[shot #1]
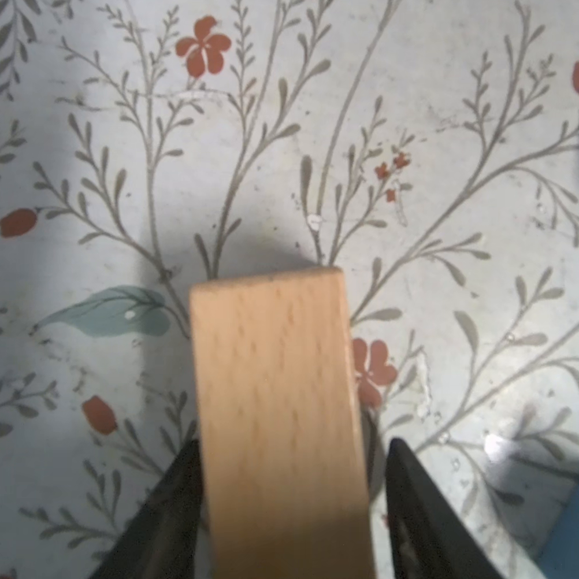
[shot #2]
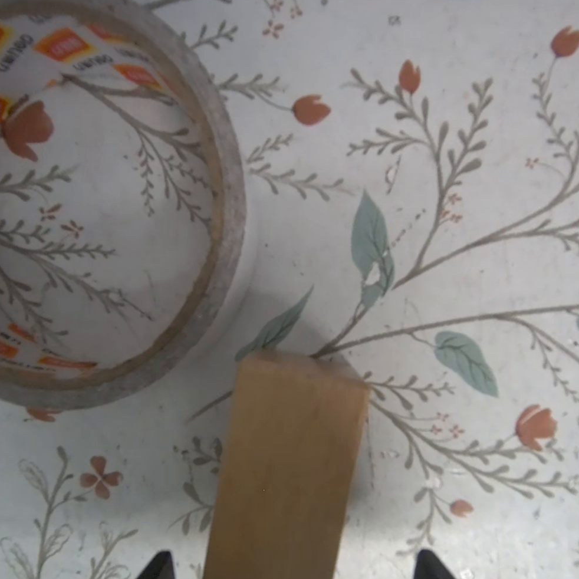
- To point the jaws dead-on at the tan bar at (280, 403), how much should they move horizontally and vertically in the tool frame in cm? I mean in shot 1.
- Left: 0.2 centimetres / up: 3.1 centimetres.
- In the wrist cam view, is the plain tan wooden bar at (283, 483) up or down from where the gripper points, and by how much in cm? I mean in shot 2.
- Up: 2.0 centimetres.
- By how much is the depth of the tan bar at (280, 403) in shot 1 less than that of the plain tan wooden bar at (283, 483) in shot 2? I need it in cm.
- 2.2 centimetres.
